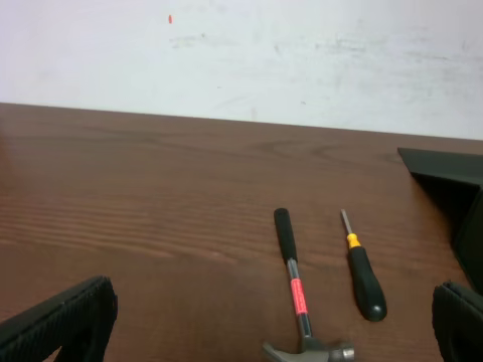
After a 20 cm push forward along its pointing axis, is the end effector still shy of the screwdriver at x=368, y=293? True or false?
False
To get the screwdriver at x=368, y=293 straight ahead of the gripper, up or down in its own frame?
Down
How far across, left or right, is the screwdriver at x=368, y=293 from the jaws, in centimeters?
8.0 cm to the right
